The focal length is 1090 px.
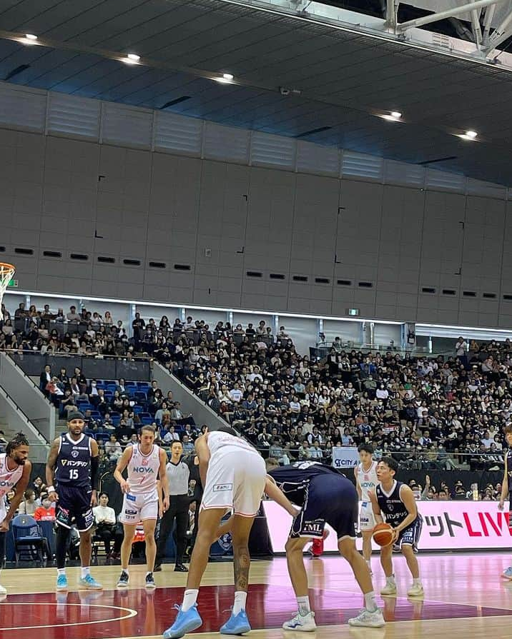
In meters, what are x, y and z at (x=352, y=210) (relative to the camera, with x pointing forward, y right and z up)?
(41.05, 3.61, 4.07)

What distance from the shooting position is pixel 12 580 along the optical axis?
14.0m

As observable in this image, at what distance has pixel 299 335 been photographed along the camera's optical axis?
134ft

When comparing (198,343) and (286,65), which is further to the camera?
(198,343)

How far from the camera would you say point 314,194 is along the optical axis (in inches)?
1593

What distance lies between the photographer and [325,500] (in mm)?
9533

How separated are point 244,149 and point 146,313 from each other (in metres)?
6.83

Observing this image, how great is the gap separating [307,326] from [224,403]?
11403mm

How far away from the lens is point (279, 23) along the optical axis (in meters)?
25.9

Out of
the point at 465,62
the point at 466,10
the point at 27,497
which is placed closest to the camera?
the point at 27,497

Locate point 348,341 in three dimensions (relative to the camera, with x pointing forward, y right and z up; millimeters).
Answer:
(41422, 3501, -842)

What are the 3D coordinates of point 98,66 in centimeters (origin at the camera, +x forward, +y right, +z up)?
(3246, -464, 743)

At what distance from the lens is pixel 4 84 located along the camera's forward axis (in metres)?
34.8

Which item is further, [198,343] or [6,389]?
[198,343]

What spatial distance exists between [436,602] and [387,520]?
137cm

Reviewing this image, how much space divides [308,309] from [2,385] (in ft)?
49.5

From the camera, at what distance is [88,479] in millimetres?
12867

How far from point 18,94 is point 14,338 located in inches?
352

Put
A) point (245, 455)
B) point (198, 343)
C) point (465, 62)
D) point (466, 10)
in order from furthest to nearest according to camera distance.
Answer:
point (198, 343), point (465, 62), point (466, 10), point (245, 455)

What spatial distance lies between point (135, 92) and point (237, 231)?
632 centimetres

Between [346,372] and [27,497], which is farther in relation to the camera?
[346,372]

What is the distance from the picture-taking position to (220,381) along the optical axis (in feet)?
107

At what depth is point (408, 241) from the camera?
4206 cm
